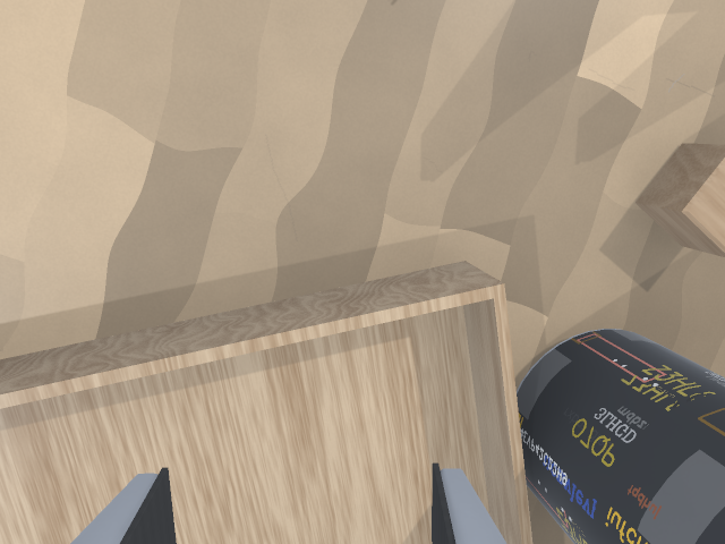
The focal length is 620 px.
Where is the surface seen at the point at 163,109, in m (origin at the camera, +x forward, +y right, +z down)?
(0.171, -0.055, -0.045)

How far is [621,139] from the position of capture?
0.20 m

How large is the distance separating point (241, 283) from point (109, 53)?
72mm

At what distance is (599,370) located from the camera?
0.18 meters

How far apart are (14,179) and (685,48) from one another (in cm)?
20.3

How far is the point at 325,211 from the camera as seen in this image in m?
0.19

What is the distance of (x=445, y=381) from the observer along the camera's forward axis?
203 mm

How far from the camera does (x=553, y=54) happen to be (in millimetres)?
189

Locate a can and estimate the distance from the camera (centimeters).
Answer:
[625,441], 15.7 centimeters

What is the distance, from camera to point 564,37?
0.19 meters

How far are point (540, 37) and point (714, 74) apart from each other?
0.06 metres

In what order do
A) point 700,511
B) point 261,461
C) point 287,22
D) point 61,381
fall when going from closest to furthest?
point 700,511 → point 61,381 → point 287,22 → point 261,461

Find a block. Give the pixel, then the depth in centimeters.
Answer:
[690, 197], 18.3 centimeters

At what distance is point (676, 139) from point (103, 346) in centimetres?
18.8

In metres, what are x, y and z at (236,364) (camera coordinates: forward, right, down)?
(0.188, -0.038, 0.028)

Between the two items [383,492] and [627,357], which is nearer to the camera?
[627,357]

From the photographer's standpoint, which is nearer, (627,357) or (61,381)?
(61,381)

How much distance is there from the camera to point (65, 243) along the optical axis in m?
0.17

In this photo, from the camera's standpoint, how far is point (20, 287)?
0.570 ft
